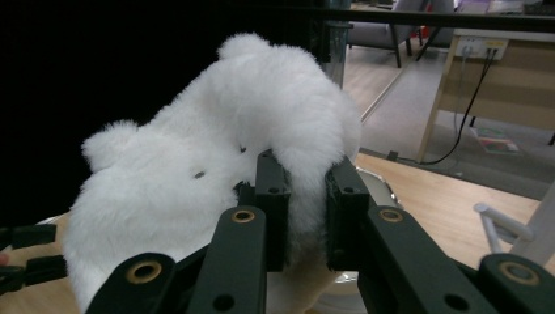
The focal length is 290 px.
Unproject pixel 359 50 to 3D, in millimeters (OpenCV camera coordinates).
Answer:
(1029, -1329, 3542)

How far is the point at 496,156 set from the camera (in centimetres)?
158.8

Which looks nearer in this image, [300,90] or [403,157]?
[300,90]

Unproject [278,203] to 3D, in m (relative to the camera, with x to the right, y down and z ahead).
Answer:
(0.000, 0.012, 0.074)

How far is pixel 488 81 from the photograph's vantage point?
1.226 m

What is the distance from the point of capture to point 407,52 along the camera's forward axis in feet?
10.851

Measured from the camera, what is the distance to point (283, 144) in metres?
0.088

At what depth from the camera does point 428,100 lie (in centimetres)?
226.4

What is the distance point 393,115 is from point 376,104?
22.2 centimetres

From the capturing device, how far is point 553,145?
5.422ft

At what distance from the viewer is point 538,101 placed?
1167 mm

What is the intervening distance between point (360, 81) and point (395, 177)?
7.723 feet

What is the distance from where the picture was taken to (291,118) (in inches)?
3.53

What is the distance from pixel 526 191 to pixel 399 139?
2.184 ft

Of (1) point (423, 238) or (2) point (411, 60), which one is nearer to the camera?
(1) point (423, 238)

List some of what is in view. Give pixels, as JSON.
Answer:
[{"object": "soft white fur", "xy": [216, 177]}]

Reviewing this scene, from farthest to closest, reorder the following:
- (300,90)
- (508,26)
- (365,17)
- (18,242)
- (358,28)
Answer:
(358,28)
(365,17)
(508,26)
(18,242)
(300,90)

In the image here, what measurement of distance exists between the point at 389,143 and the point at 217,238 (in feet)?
6.004
